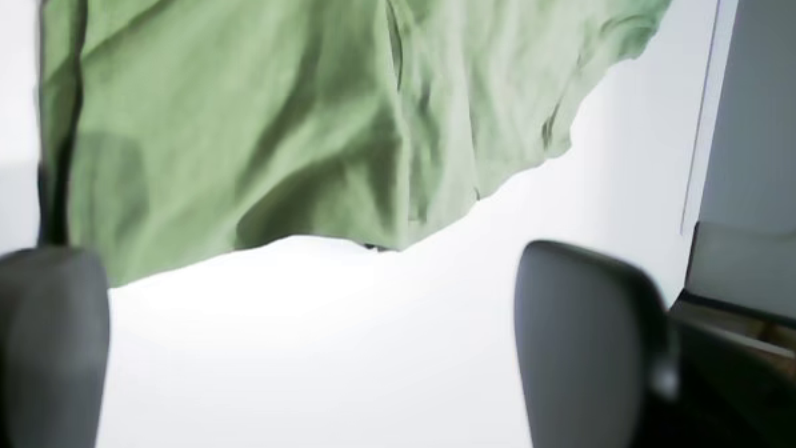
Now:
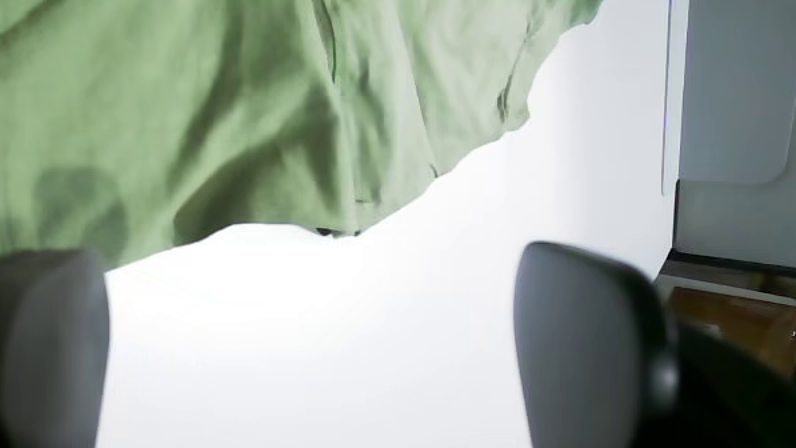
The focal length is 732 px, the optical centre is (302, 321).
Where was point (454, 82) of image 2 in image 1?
[505, 108]
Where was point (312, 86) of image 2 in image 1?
[381, 106]
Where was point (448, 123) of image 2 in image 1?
[496, 148]
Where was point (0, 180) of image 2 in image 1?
[89, 178]
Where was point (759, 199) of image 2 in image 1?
[777, 247]
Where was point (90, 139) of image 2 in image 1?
[171, 143]
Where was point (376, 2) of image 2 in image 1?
[444, 26]
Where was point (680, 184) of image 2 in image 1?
[699, 226]
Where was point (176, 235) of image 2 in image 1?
[238, 240]
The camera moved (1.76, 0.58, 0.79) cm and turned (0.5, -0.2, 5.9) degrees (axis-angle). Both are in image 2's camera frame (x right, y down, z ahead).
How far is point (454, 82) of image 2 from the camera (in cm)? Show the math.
Match in image 1: (505, 108)
Lens distortion: small
With the camera's turn undone = (505, 108) rotated by (-0.5, 0.2, -5.9) degrees = (485, 95)
Disparity in x = 485 - 454 = 31 px
Pixels from centre = 485 - 302 = 183 px
Depth = (focal length * move right - pixels from centre * move ahead) / disparity = (732 * 1.76 - 183 * 0.79) / 31 = (1288.32 - 144.57) / 31 = 1143.75 / 31 = 36.9 cm
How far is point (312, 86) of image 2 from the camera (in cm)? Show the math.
Match in image 1: (381, 106)
Lens distortion: small
With the camera's turn undone = (381, 106) rotated by (-0.5, 0.2, -5.9) degrees = (361, 106)
Disparity in x = 361 - 312 = 49 px
Pixels from centre = 361 - 302 = 59 px
Depth = (focal length * move right - pixels from centre * move ahead) / disparity = (732 * 1.76 - 59 * 0.79) / 49 = (1288.32 - 46.61) / 49 = 1241.71 / 49 = 25.3 cm
